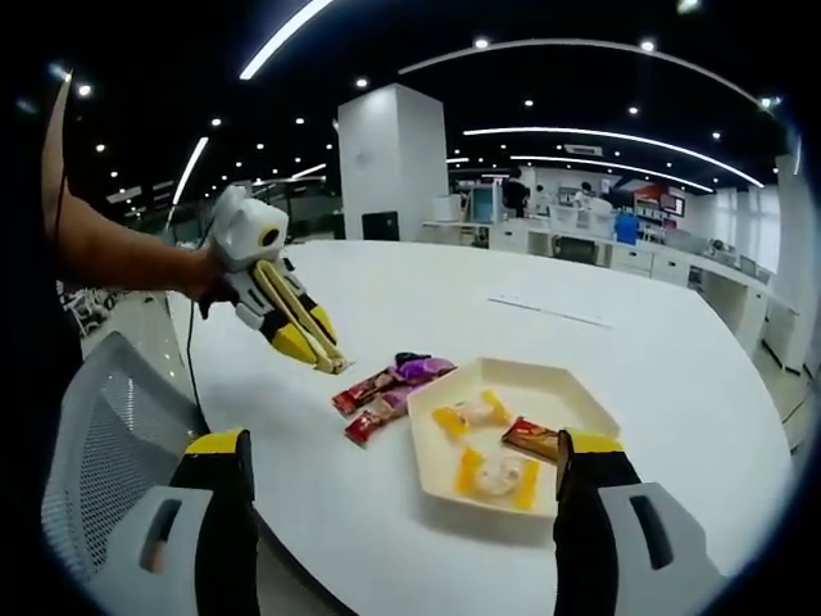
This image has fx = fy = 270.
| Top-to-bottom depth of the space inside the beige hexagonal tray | 0.026 meters |
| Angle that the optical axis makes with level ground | 22° |
